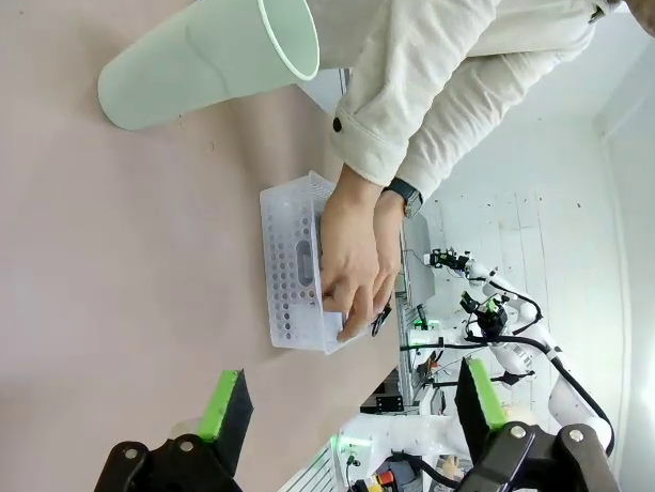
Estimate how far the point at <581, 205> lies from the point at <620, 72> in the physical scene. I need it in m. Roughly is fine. 1.3 meters
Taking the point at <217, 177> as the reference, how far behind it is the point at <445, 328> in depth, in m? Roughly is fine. 1.7 meters
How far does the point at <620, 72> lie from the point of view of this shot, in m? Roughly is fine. 2.0 meters
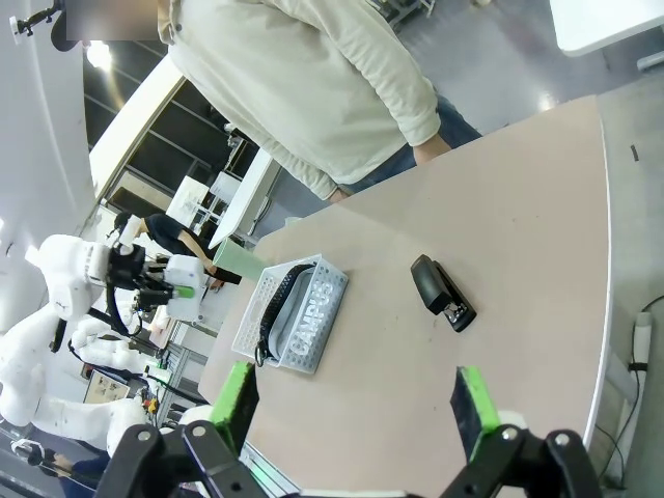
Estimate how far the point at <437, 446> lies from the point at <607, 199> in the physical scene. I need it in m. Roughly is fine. 0.3 meters
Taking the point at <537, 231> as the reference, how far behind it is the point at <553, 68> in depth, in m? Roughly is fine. 1.2 meters
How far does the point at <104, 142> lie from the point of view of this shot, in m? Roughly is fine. 5.2 meters
